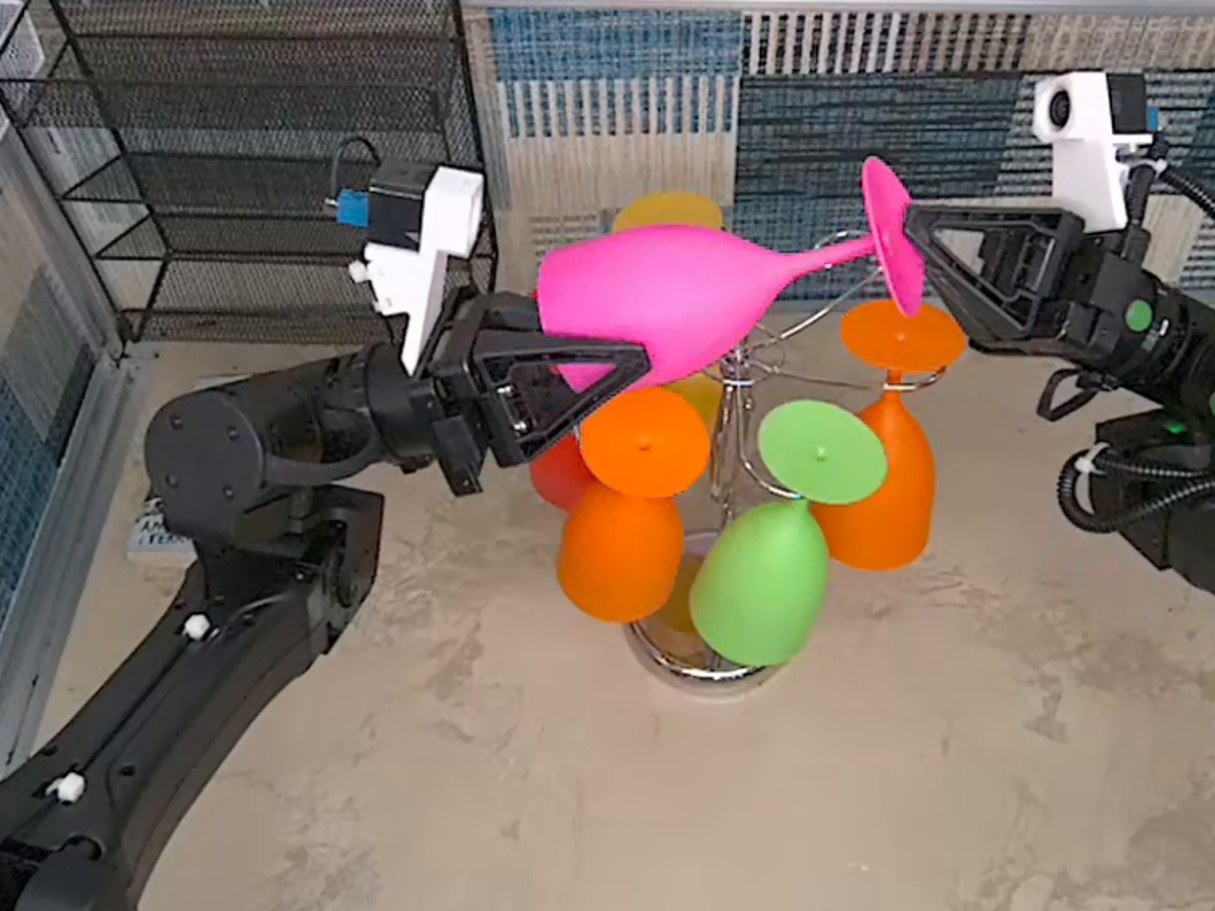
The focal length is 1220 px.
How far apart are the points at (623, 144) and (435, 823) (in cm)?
61.4
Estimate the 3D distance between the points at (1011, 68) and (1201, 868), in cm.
67.0
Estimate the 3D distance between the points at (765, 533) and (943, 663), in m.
0.32
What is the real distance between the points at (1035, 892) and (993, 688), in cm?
16.2
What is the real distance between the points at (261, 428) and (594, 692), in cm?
50.2
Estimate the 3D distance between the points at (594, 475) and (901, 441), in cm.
22.5
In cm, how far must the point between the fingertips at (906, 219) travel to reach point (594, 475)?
22.0
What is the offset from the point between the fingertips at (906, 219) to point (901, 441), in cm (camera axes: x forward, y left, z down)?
20.1, -3.9, 11.0
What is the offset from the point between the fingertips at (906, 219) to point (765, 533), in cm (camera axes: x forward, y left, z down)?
15.9, 5.4, 16.6
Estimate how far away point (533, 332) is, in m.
0.58
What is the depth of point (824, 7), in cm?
102.8
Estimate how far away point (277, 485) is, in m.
0.55
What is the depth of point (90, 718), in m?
0.50
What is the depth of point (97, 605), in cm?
103.2
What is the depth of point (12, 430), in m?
1.09
